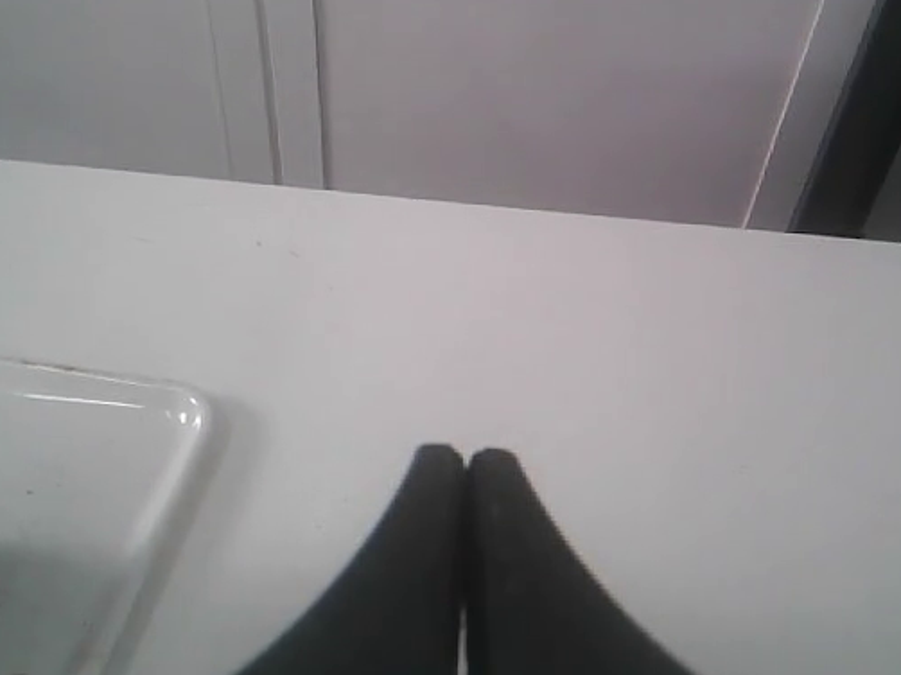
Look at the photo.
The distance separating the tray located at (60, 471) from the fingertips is 15.2 in.
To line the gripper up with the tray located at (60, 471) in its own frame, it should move 7.8 in left and 6.7 in down.
